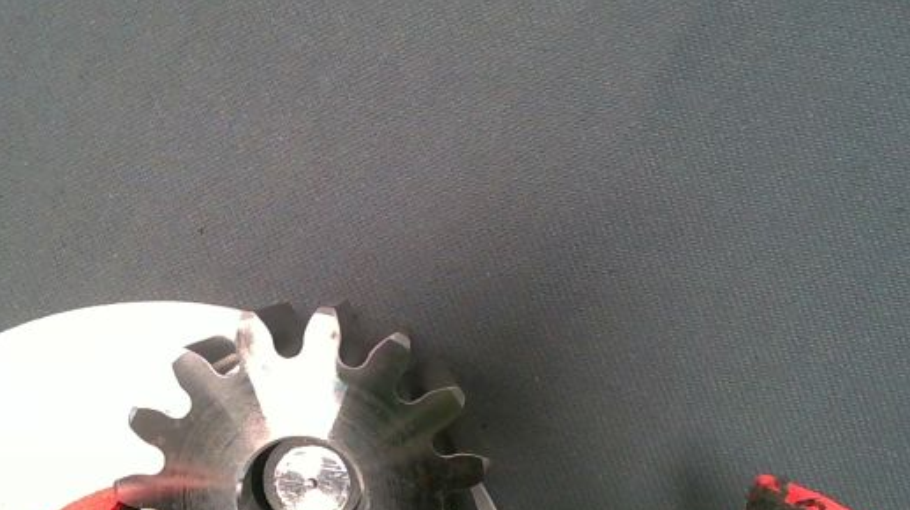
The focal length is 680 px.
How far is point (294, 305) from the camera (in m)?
0.128
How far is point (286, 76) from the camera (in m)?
0.125
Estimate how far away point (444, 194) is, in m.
0.127
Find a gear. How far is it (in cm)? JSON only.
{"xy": [303, 491], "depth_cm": 9.0}
